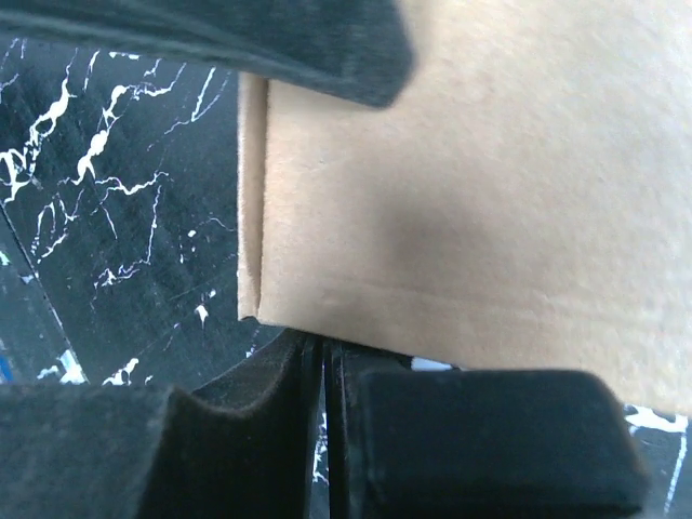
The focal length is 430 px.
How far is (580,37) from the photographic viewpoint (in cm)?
7.2

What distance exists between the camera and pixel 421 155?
8.7 cm

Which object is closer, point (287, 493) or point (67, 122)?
point (287, 493)

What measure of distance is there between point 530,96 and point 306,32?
4.1 centimetres

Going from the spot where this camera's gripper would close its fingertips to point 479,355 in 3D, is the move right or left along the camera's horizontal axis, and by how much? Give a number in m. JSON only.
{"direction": "right", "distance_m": 0.035}

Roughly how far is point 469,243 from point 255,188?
5.3 cm

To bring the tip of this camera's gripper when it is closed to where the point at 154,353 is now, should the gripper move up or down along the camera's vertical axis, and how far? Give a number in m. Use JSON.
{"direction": "down", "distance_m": 0.026}

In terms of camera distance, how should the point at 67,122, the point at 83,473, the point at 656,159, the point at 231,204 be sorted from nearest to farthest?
1. the point at 83,473
2. the point at 656,159
3. the point at 231,204
4. the point at 67,122

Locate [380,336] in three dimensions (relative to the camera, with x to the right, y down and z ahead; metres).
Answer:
(0.008, 0.017, 0.098)

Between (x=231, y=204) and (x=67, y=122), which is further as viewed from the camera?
(x=67, y=122)

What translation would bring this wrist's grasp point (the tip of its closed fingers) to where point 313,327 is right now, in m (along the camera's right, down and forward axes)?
(0.000, -0.001, -0.047)

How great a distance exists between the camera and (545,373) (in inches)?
1.35

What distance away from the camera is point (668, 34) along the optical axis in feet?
0.227

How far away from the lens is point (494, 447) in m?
0.031

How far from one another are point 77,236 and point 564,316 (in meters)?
0.227

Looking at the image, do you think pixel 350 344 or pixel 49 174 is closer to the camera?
pixel 350 344

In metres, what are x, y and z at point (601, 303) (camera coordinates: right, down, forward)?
(0.046, 0.007, 0.076)

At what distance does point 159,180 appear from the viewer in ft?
0.607

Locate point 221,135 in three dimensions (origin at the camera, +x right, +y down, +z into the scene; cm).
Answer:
(-5.0, -5.0, 16.7)

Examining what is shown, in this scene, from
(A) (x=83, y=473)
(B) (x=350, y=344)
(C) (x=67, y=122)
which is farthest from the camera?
(C) (x=67, y=122)

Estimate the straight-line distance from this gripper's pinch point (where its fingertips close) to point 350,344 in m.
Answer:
0.048

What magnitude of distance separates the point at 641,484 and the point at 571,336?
5.3cm

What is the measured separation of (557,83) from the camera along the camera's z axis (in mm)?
74

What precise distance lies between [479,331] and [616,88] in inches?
1.93

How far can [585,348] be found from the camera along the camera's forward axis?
0.077 metres

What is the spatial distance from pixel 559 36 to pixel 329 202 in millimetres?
54

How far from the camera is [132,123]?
188 mm
